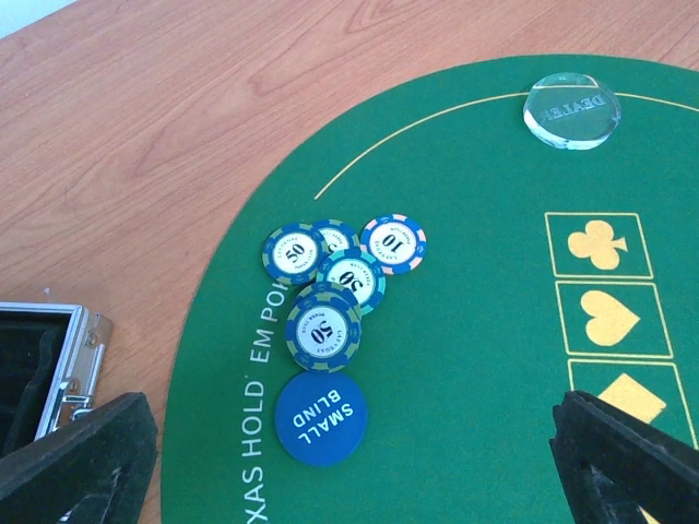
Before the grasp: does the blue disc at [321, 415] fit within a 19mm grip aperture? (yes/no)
no
